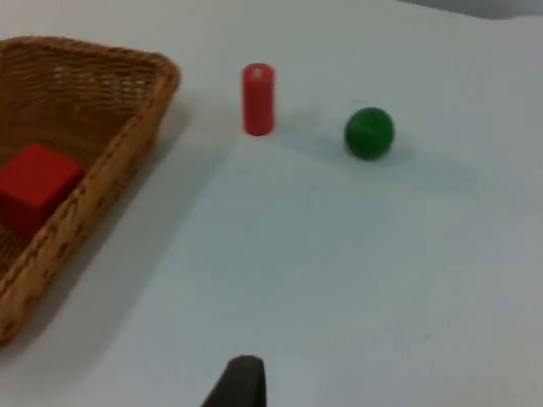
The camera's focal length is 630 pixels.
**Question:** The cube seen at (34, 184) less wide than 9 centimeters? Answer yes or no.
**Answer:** Yes

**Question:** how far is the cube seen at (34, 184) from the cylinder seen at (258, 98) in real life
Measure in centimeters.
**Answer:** 20.0 centimeters

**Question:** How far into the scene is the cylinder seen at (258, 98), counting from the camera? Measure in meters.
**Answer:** 0.549 meters

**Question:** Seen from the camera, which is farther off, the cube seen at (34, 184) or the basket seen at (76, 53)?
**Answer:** The basket

